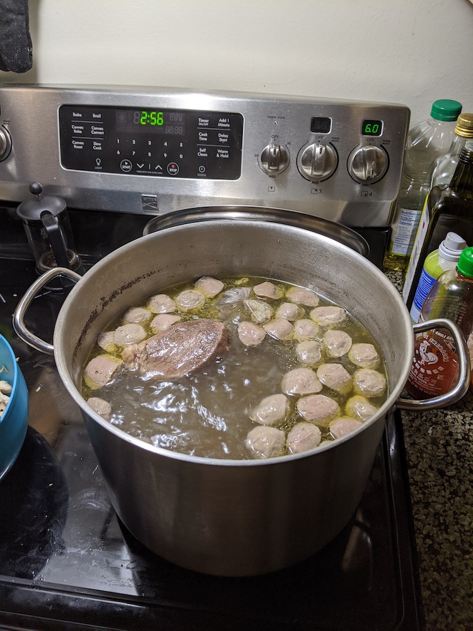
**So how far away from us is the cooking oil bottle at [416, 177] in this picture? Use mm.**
960

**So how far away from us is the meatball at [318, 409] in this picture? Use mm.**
759

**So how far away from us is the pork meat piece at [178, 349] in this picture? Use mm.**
813

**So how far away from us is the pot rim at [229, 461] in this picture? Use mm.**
577

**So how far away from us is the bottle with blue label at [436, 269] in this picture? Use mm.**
842

